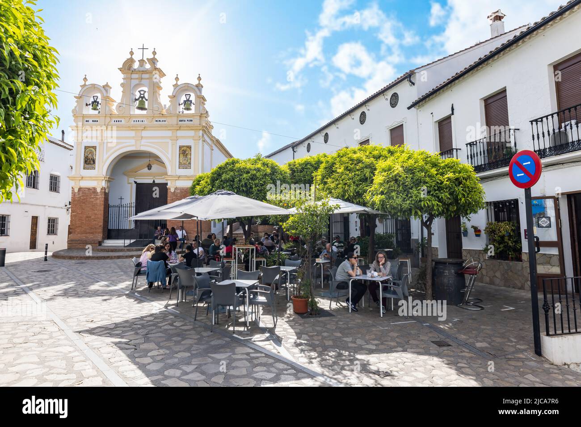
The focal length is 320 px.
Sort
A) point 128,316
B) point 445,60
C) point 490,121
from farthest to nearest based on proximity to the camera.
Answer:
point 445,60
point 490,121
point 128,316

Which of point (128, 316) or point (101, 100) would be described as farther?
point (101, 100)

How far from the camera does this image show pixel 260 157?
15891 millimetres

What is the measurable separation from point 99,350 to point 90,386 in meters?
1.21

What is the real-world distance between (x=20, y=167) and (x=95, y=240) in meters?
18.8

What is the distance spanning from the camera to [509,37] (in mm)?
13031

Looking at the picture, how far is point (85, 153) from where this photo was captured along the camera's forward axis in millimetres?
20078

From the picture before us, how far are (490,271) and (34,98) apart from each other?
37.4 ft

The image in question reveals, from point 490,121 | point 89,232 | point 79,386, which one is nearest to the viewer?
point 79,386

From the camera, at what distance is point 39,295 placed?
8.17m

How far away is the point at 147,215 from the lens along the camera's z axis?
8.42 m

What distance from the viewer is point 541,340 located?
450 cm

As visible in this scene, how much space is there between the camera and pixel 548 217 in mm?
8273

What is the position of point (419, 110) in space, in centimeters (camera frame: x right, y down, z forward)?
(556, -446, 1383)

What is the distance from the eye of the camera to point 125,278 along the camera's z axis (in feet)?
36.3

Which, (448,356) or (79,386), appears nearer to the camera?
(79,386)

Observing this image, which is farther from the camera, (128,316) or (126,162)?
(126,162)

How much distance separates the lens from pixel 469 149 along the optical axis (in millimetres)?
10961

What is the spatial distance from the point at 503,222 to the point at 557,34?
503cm

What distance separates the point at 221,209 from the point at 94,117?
18482 mm

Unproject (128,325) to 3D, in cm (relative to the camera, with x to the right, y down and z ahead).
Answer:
(-286, 198, 568)

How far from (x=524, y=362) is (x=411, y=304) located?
2.94 meters

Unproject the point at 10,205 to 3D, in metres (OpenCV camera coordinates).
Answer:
(-18.54, -0.52, 21.22)
